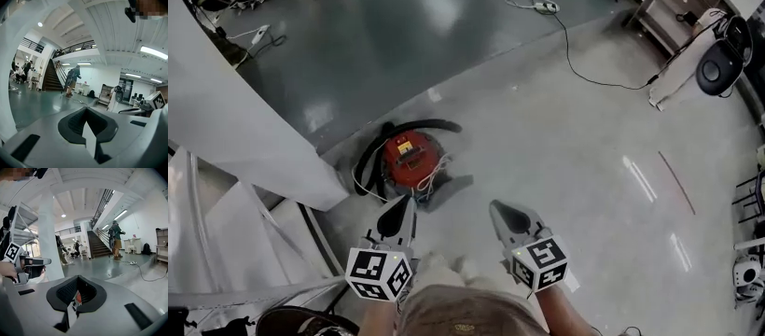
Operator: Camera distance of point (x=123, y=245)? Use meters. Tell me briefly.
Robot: The z-distance from the camera to point (x=123, y=245) is 3.31 metres.
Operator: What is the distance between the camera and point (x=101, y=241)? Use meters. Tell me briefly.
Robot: The distance from the camera to point (x=101, y=241) is 4.03 metres.
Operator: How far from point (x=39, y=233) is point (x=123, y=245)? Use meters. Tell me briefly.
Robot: In the real scene, point (x=123, y=245) and point (x=39, y=233) are separated by 4.60 metres, point to point.
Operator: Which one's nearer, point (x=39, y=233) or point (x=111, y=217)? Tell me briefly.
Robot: The nearer to the camera, of point (x=39, y=233) and point (x=111, y=217), is point (x=39, y=233).
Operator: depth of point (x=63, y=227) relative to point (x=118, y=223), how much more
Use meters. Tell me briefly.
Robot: Seen from the camera, point (x=63, y=227) lies further off than point (x=118, y=223) by about 3.04 metres.
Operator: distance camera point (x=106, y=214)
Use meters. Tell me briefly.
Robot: The depth of point (x=106, y=214) is 2.46 metres.
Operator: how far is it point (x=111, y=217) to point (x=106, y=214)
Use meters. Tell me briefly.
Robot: The actual distance between point (x=111, y=217) and point (x=106, y=214) is close to 0.78 metres.
